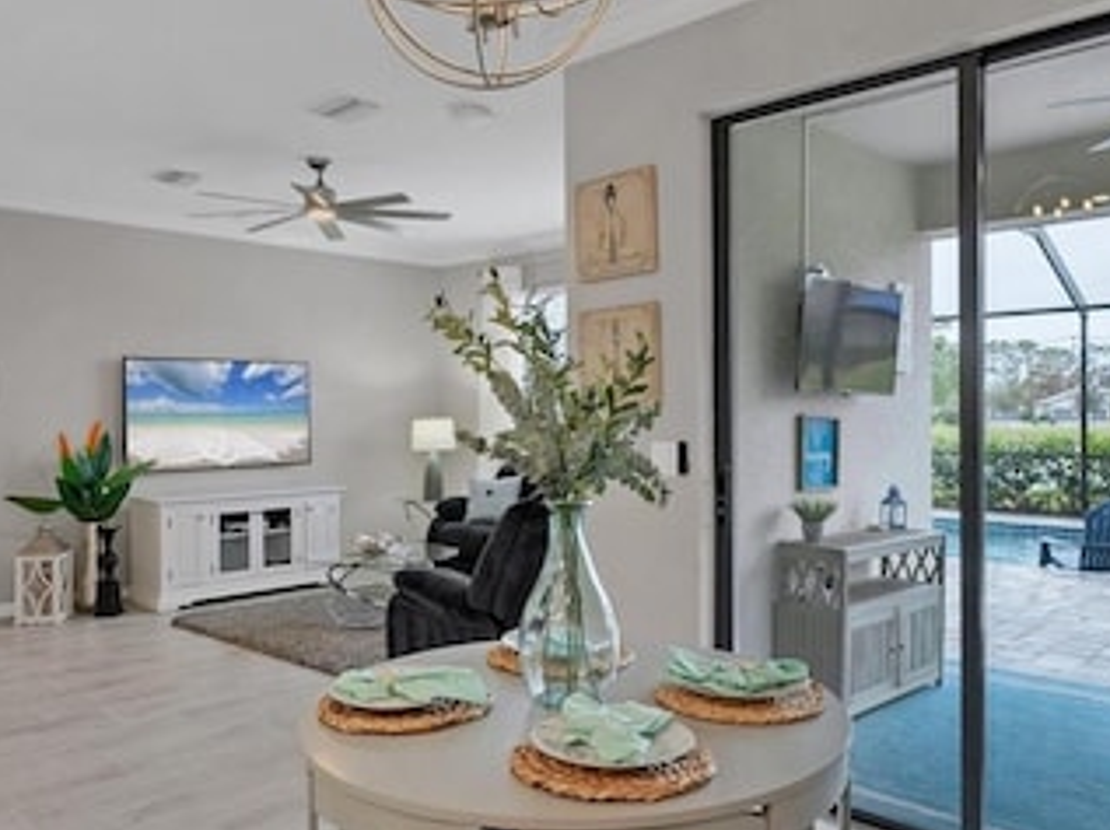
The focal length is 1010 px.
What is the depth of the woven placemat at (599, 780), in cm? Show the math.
Edges: (509, 771), (712, 777)
True size: about 28.6 cm
Apparent size = sqrt((712 - 509)^2 + (777 - 771)^2) = 203 px
Distance from the camera = focal length * true size / apparent size = 1010 * 28.6 / 203 = 142.3 cm
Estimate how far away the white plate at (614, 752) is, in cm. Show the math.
Edges: (529, 747), (694, 733)
True size: about 24.6 cm
Apparent size = sqrt((694 - 529)^2 + (747 - 733)^2) = 166 px
Distance from the camera = focal length * true size / apparent size = 1010 * 24.6 / 166 = 149.7 cm
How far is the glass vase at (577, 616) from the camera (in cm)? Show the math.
Edges: (557, 503), (576, 696)
True size: about 34.1 cm
Apparent size = sqrt((576 - 557)^2 + (696 - 503)^2) = 194 px
Distance from the camera = focal length * true size / apparent size = 1010 * 34.1 / 194 = 177.5 cm
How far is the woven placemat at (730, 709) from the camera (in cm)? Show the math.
Edges: (654, 701), (827, 696)
True size: about 30.3 cm
Apparent size = sqrt((827 - 654)^2 + (701 - 696)^2) = 173 px
Distance from the camera = focal length * true size / apparent size = 1010 * 30.3 / 173 = 176.9 cm
